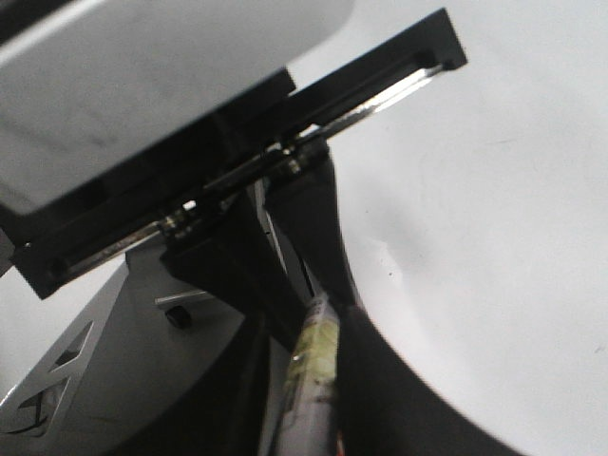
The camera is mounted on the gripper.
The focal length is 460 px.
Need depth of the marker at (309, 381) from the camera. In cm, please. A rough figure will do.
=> 10 cm.
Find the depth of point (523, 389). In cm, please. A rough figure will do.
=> 24 cm.
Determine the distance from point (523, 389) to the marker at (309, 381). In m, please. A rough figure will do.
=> 0.18 m.
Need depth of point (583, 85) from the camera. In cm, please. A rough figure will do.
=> 32 cm.
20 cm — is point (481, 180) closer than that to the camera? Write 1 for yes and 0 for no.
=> 0
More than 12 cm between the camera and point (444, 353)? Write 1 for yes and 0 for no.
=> 1
